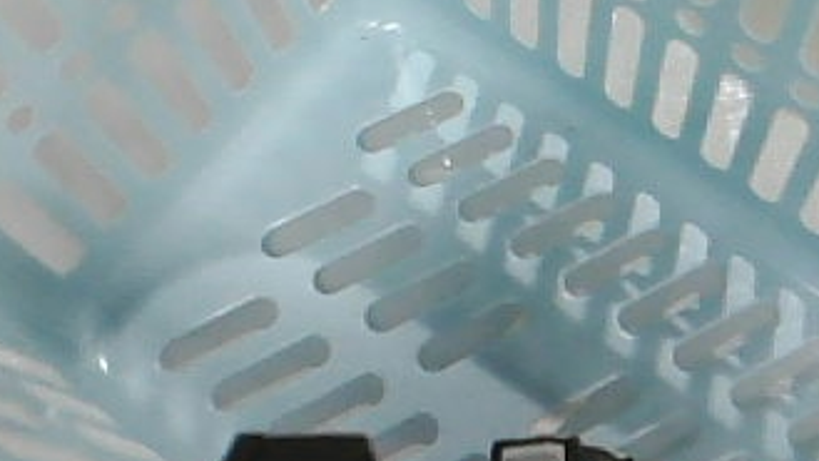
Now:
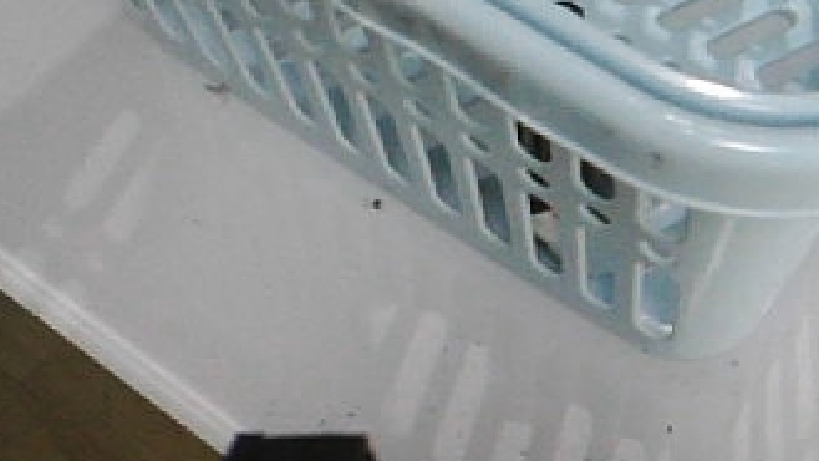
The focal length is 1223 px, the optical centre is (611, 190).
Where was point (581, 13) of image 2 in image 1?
[584, 348]
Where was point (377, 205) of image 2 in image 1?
out of view
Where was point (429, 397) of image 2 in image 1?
out of view
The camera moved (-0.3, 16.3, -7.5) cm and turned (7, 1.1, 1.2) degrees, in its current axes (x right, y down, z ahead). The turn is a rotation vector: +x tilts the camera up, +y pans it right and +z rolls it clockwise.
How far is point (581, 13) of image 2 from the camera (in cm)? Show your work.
Same point in image 1: (584, 348)
Lens distortion: small
With the camera's turn undone = (584, 348) rotated by (-7, -1.1, -1.2) degrees = (565, 504)
Shift in y = 504 - 13 = 491 px
Pixels from centre = 504 - 190 = 314 px
Depth = (focal length * move down - pixels from centre * move ahead) / shift = (1223 * 16.3 - 314 * (-7.5)) / 491 = (19934.9 - (-2355)) / 491 = 22289.9 / 491 = 45.4 cm
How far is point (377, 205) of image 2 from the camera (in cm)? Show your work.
Same point in image 1: out of view, so can't triangulate
Depth by eye ≈ 42.2 cm
